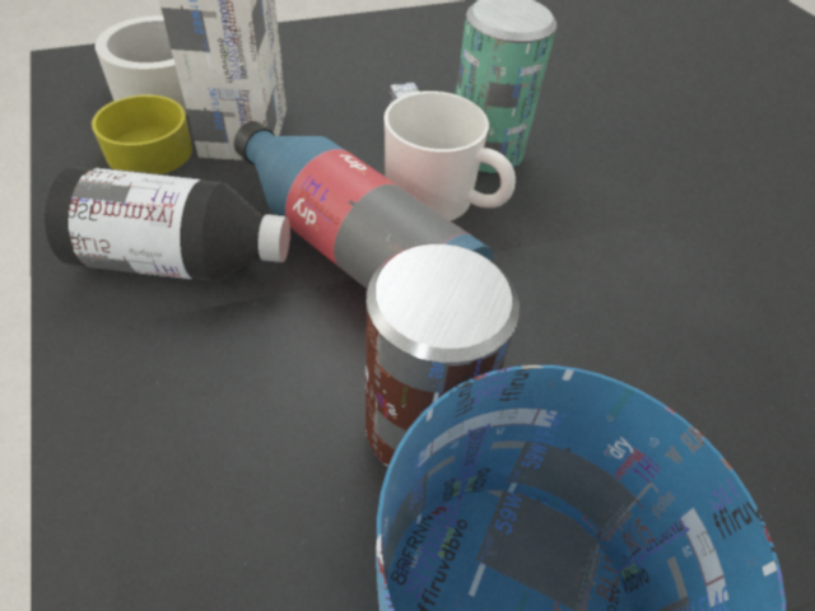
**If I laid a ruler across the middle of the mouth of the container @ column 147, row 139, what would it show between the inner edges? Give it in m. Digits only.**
0.065

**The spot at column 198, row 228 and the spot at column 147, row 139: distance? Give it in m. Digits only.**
0.193

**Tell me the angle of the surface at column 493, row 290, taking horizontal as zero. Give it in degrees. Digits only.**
0

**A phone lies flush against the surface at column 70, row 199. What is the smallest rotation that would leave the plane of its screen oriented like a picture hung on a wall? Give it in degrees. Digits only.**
64

